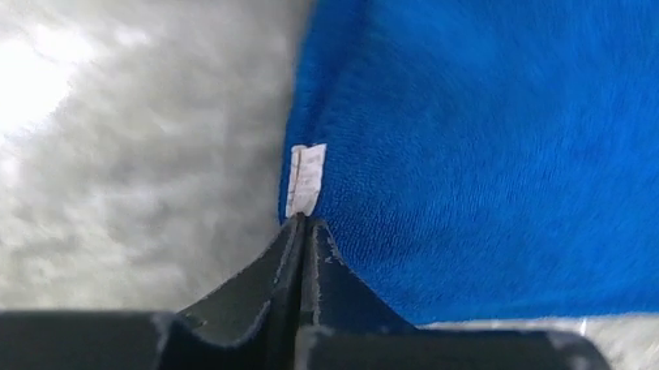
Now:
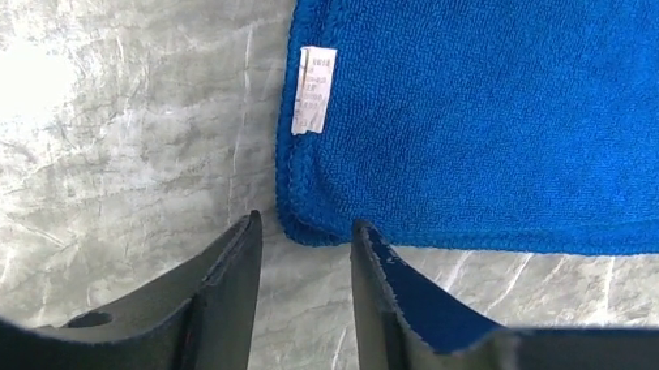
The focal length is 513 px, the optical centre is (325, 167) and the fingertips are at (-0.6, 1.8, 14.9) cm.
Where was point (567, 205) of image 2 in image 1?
[550, 276]
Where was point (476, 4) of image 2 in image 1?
[466, 107]
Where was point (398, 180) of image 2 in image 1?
[384, 262]
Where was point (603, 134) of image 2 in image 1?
[584, 209]
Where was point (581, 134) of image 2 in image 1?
[562, 211]
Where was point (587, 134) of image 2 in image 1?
[569, 210]
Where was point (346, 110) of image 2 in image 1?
[336, 201]
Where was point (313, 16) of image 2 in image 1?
[308, 115]
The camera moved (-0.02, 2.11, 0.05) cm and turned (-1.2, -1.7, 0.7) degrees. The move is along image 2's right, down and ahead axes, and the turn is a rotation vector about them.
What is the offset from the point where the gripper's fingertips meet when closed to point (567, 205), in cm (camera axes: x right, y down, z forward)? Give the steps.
Same point in image 1: (550, 276)
Lens distortion: small
Corrected for the turn = (550, 276) rotated by (1.2, 1.7, -0.7) degrees = (569, 263)
Shift in y = 263 − 205 = 58 px
Pixels from centre = 263 − 167 = 96 px
Depth = (focal length × move down − pixels from centre × move ahead) / shift = (513 × 2.11 − 96 × 0.05) / 58 = (1082.43 − 4.8) / 58 = 1077.63 / 58 = 18.6 cm
Right of the camera = (x − centre x) × depth / focal length = (567 − 325) × 18.6 / 513 = 8.8 cm
Down from the camera = (y − centre y) × depth / focal length = (205 − 167) × 18.6 / 513 = 1.4 cm
From the fingertips = (right, down, depth) − fingertips = (8.8, 1.4, 18.6) − (-0.6, 1.8, 14.9) = (9.4, -0.4, 3.7) cm
Between the fingers? no
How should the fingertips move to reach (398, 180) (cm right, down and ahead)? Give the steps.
Same point in image 1: (384, 262)
Lens distortion: small
Corrected for the turn = (384, 262) rotated by (1.2, 1.7, -0.7) degrees = (400, 250)
Shift in y = 250 − 180 = 70 px
Pixels from centre = 250 − 167 = 83 px
Depth = (focal length × move down − pixels from centre × move ahead) / shift = (513 × 2.11 − 83 × 0.05) / 70 = (1082.43 − 4.15) / 70 = 1078.28 / 70 = 15.4 cm
Right of the camera = (x − centre x) × depth / focal length = (398 − 325) × 15.4 / 513 = 2.2 cm
Down from the camera = (y − centre y) × depth / focal length = (180 − 167) × 15.4 / 513 = 0.4 cm
From the fingertips = (right, down, depth) − fingertips = (2.2, 0.4, 15.4) − (-0.6, 1.8, 14.9) = (2.8, -1.4, 0.5) cm
Between the fingers? maybe
